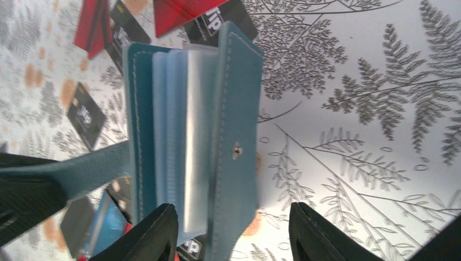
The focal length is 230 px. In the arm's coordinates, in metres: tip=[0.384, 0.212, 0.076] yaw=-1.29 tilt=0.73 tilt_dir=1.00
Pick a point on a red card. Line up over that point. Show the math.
Red card: at (175, 12)
Where the gripper would land: (289, 191)
Gap right in the picture ~ -0.099 m
Gap up in the picture ~ 0.152 m
Picture right, in the arm's axes = (cos(yaw), sin(yaw)) = (cos(-1.29), sin(-1.29)) = (0.277, -0.961)
Picture up, in the arm's axes = (-sin(yaw), cos(yaw)) = (0.961, 0.277)
Move = gap right * picture right + gap up * picture up = -0.099 * (0.277, -0.961) + 0.152 * (0.961, 0.277) = (0.119, 0.137) m
Target = tip + move = (0.384, 0.212) + (0.119, 0.137) = (0.503, 0.349) m
Length of the move = sqrt(0.119**2 + 0.137**2) = 0.181 m
Lined up before moving (within 0.02 m)? 0.181 >= 0.02, so no
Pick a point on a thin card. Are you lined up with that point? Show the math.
Thin card: at (85, 115)
Where the gripper would land: (289, 191)
Gap right in the picture ~ -0.256 m
Gap up in the picture ~ 0.073 m
Picture right, in the arm's axes = (cos(yaw), sin(yaw)) = (cos(-1.29), sin(-1.29)) = (0.277, -0.961)
Picture up, in the arm's axes = (-sin(yaw), cos(yaw)) = (0.961, 0.277)
Move = gap right * picture right + gap up * picture up = -0.256 * (0.277, -0.961) + 0.073 * (0.961, 0.277) = (-0.001, 0.266) m
Target = tip + move = (0.384, 0.212) + (-0.001, 0.266) = (0.383, 0.478) m
Length of the move = sqrt((-0.001)**2 + 0.266**2) = 0.266 m
Lined up (within 0.02 m)? 0.266 >= 0.02, so no
